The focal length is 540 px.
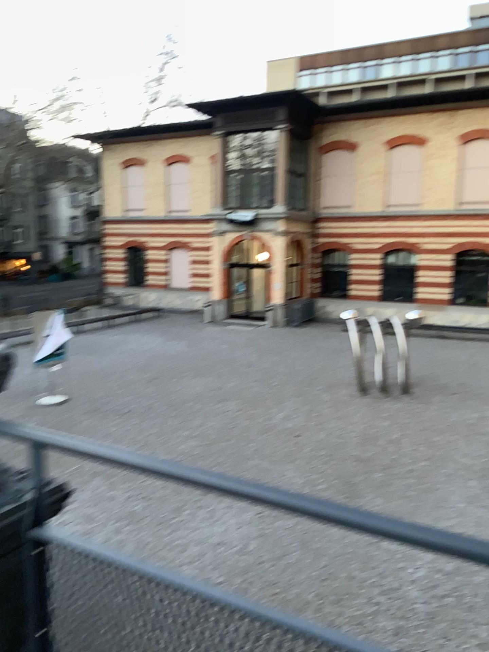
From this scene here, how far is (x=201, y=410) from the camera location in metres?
1.19

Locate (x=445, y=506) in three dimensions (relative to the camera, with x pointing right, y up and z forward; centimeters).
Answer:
(30, -28, 79)

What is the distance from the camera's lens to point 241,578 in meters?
0.97

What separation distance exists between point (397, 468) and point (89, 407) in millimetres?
704

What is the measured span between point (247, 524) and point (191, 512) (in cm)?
12

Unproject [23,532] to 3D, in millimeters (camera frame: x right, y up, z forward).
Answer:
(-537, -520, 1310)

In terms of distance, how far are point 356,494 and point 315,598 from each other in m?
0.20

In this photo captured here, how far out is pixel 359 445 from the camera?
39.0 inches

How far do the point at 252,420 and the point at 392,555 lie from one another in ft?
1.37

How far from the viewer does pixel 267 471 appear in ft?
3.06

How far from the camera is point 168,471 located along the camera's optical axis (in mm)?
955

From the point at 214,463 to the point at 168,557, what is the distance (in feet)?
0.81

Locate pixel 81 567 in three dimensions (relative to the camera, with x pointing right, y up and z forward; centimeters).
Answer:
(-32, -50, 108)

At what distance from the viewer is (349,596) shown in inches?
33.5

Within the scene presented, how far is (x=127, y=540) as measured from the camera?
3.66 ft

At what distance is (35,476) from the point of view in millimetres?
1376

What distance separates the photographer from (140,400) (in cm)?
129
